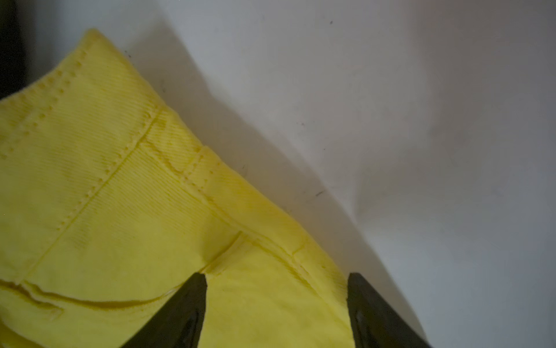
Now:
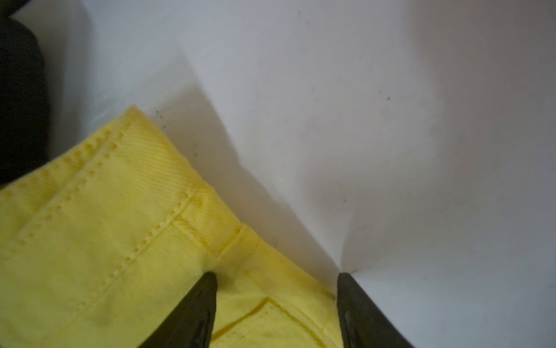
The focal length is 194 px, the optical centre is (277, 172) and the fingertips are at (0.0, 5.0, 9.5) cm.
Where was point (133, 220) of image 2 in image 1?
[102, 139]
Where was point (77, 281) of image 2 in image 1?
[56, 199]
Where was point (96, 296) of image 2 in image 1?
[73, 216]
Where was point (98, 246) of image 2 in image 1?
[72, 163]
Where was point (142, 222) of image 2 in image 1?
[110, 141]
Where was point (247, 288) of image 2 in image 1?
[215, 215]
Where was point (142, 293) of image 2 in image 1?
[114, 216]
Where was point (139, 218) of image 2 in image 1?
[107, 136]
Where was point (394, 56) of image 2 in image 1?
out of view
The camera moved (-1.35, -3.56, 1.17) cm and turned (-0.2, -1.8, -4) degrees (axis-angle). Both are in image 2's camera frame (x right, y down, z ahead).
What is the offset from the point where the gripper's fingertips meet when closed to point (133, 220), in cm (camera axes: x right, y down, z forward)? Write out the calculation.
Match in image 1: (102, 139)
Lens distortion: small
With the camera's turn undone = (102, 139) rotated by (0.2, 1.8, 4) degrees = (115, 128)
Shift in y = 128 - 220 = -92 px
Pixels from centre = 128 - 172 = -44 px
Depth = (focal length * move down - pixels from centre * move ahead) / shift = (194 * (-3.56) - (-44) * 1.17) / (-92) = (-690.64 - (-51.48)) / (-92) = -639.16 / (-92) = 6.9 cm
Right of the camera = (x - centre x) * depth / focal length = (133 - 277) * 6.9 / 194 = -5.1 cm
Down from the camera = (y - centre y) * depth / focal length = (220 - 172) * 6.9 / 194 = 1.7 cm
From the fingertips = (right, down, depth) - fingertips = (-5.1, 1.7, 6.9) - (0.0, 5.0, 9.5) = (-5.1, -3.3, -2.6) cm
Would the fingertips close on that exact spot? no
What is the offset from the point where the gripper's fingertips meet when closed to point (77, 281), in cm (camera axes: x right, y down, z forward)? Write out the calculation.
Match in image 1: (56, 199)
Lens distortion: small
With the camera's turn undone = (56, 199) rotated by (0.2, 1.8, 4) degrees = (68, 183)
Shift in y = 183 - 281 = -98 px
Pixels from centre = 183 - 172 = 11 px
Depth = (focal length * move down - pixels from centre * move ahead) / shift = (194 * (-3.56) - 11 * 1.17) / (-98) = (-690.64 - 12.87) / (-98) = -703.51 / (-98) = 7.2 cm
Right of the camera: about -7.4 cm
Down from the camera: about 3.8 cm
From the fingertips = (right, down, depth) - fingertips = (-7.4, 3.8, 7.2) - (0.0, 5.0, 9.5) = (-7.4, -1.2, -2.3) cm
Would the fingertips close on that exact spot? no
